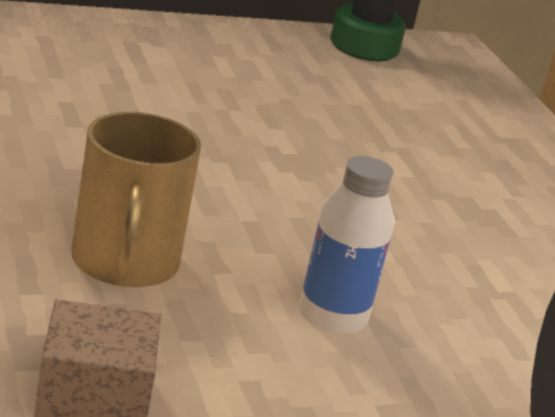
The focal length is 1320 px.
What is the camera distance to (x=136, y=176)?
2.697 ft

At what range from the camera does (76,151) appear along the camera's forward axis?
39.73 inches

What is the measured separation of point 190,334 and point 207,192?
18.6cm

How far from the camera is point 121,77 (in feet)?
3.737

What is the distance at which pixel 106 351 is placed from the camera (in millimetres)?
722

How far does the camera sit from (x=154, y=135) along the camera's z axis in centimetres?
88.5

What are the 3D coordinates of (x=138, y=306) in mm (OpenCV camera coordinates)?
(-88, 62, 845)

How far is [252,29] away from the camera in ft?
4.241

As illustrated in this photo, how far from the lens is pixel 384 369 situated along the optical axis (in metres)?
0.835

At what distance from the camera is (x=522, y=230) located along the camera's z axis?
103.5 centimetres

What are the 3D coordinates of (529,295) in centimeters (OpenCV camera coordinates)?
(18.3, 6.3, 95.0)

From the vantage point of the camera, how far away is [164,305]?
852 mm

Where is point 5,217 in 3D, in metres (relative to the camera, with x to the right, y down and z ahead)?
(-0.186, 0.006, 0.908)

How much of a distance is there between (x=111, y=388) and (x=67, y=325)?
4.5 centimetres
